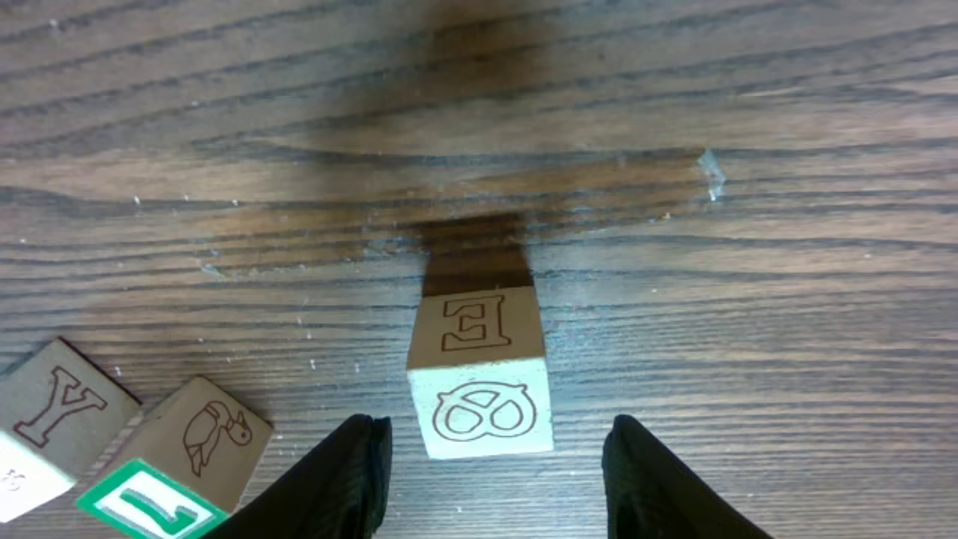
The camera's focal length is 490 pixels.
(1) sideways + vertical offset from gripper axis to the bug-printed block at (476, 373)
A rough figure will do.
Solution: 0 mm right; 7 mm up.
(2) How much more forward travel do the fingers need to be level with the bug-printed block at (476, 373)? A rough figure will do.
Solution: Around 13 mm.
